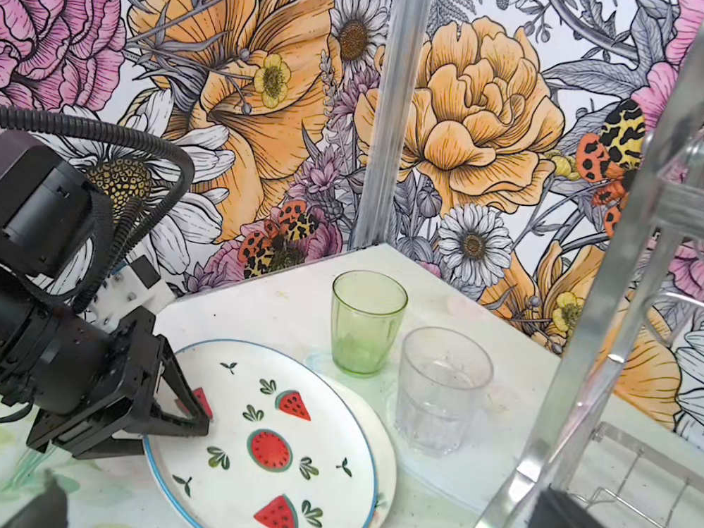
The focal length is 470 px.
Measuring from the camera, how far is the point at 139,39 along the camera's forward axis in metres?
0.501

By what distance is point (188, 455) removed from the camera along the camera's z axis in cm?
36.5

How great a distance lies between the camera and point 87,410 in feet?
0.914

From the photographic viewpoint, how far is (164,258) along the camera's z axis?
2.101 feet

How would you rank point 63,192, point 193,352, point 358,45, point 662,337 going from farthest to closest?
1. point 358,45
2. point 662,337
3. point 193,352
4. point 63,192

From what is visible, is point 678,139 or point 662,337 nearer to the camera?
point 678,139

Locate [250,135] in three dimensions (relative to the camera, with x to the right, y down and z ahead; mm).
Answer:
(-145, -167, 645)

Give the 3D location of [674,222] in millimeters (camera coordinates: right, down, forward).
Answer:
(88, -11, 143)

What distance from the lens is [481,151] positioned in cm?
70.4

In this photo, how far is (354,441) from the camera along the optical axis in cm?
43.5

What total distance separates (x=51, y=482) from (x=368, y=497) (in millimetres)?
263

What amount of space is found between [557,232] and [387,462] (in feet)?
1.233

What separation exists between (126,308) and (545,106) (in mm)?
542

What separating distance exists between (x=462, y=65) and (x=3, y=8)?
1.860 ft

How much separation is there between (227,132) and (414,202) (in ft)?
1.125

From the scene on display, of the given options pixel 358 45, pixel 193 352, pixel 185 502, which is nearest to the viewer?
pixel 185 502

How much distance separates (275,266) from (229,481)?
44.4 centimetres

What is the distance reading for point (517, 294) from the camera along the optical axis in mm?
709

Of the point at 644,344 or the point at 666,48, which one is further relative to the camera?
the point at 644,344

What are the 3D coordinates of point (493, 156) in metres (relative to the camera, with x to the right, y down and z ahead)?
(0.194, -0.142, 0.692)

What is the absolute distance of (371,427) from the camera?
45.6cm

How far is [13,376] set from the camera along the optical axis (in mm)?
256

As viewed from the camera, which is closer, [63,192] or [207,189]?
[63,192]
